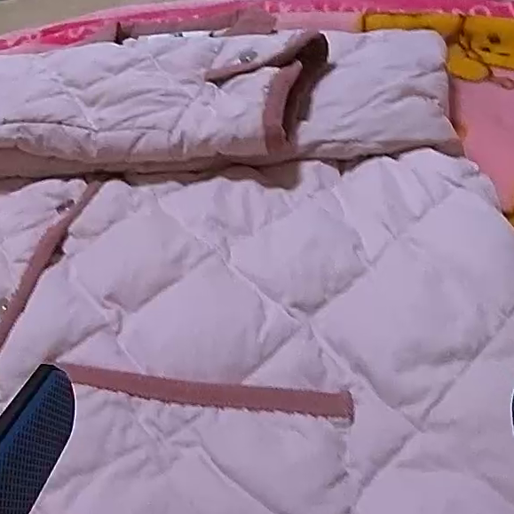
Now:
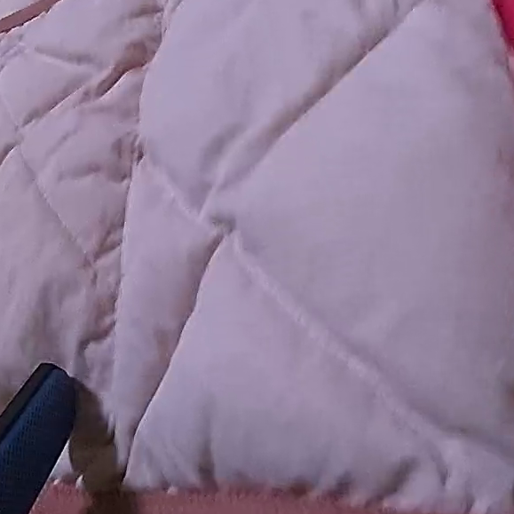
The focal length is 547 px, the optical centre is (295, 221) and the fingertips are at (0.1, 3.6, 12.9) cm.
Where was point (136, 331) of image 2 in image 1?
out of view
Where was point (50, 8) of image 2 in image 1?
[221, 408]
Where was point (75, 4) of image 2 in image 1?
[258, 429]
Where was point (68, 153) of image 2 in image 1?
out of view
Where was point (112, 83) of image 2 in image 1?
out of view
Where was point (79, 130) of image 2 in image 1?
out of view
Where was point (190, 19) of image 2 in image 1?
[385, 512]
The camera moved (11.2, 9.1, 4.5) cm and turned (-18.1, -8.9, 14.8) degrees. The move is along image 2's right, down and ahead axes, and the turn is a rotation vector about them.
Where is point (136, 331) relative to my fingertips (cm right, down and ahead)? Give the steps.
Match in image 1: out of view, so can't triangulate
Estimated depth: about 10.7 cm
Right of the camera: about -3.3 cm
Down from the camera: about 2.3 cm
From the fingertips = (right, down, depth) - fingertips = (-3.3, 2.3, 10.7) - (0.1, 3.6, 12.9) = (-3.4, -1.3, -2.2) cm
Would closing now pinch that exact spot? no
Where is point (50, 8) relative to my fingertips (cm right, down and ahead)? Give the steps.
Match in image 1: (221, 408)
Lens distortion: too large to triangulate
Estimated depth: about 18.6 cm
Right of the camera: about -9.6 cm
Down from the camera: about -8.3 cm
From the fingertips = (right, down, depth) - fingertips = (-9.6, -8.3, 18.6) - (0.1, 3.6, 12.9) = (-9.7, -11.9, 5.7) cm
Would closing now pinch that exact spot? no
